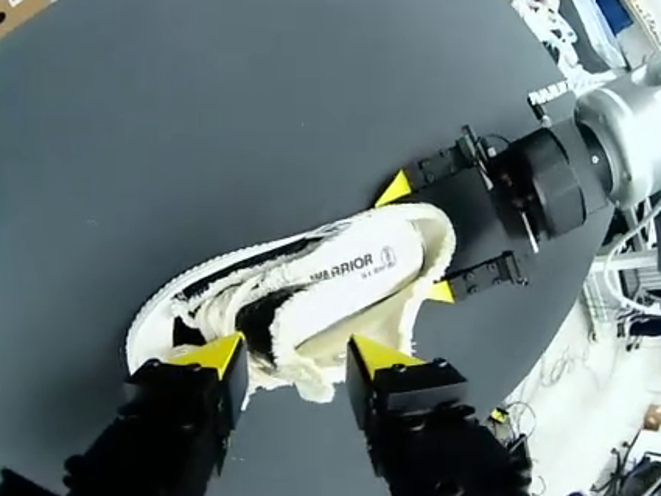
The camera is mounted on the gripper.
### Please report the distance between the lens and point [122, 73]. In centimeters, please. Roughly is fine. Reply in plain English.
The distance between the lens and point [122, 73] is 23cm.

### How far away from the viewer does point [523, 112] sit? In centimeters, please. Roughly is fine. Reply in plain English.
Point [523, 112] lies at roughly 37cm from the camera.

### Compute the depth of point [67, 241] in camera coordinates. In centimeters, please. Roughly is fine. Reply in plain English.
Point [67, 241] lies at roughly 21cm from the camera.

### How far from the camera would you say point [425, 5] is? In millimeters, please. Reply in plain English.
The distance between the lens and point [425, 5] is 344mm.

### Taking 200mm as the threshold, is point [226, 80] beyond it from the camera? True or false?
True.

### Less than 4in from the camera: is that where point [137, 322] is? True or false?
False.

